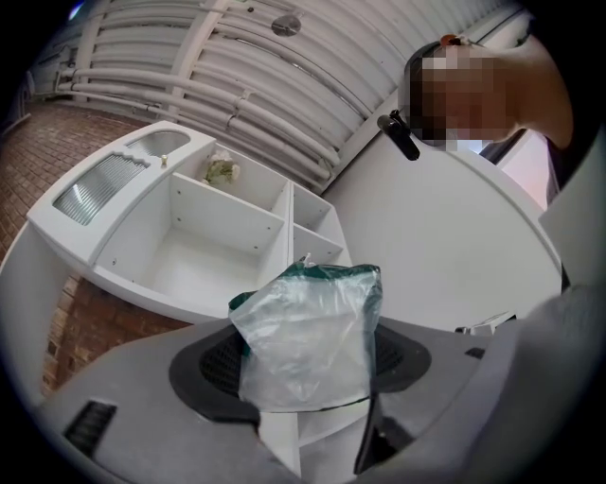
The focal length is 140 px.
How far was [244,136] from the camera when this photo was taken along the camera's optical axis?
42.28 inches

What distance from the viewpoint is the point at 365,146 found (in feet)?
4.50

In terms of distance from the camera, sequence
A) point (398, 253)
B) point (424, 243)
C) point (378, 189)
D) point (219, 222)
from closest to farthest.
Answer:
1. point (219, 222)
2. point (424, 243)
3. point (398, 253)
4. point (378, 189)

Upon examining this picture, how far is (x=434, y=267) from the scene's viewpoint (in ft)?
1.87

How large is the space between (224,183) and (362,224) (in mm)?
984

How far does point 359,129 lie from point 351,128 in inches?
3.50

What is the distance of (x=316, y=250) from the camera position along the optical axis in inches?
25.04

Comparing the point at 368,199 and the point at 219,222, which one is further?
the point at 368,199

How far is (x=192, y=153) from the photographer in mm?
413

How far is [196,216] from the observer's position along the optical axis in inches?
17.87

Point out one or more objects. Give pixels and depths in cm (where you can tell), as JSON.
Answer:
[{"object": "pack", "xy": [308, 331]}, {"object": "small plant", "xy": [221, 172], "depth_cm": 55.4}]

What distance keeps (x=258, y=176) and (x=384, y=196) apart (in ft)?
2.96

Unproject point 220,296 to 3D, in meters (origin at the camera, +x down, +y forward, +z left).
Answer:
(0.202, 0.461, 0.305)

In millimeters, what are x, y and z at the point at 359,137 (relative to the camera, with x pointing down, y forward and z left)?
(-1127, 1288, -601)

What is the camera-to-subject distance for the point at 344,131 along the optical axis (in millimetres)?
1395

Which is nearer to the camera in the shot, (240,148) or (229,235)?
(229,235)

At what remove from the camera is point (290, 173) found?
139.3 centimetres

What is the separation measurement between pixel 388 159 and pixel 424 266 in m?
0.96
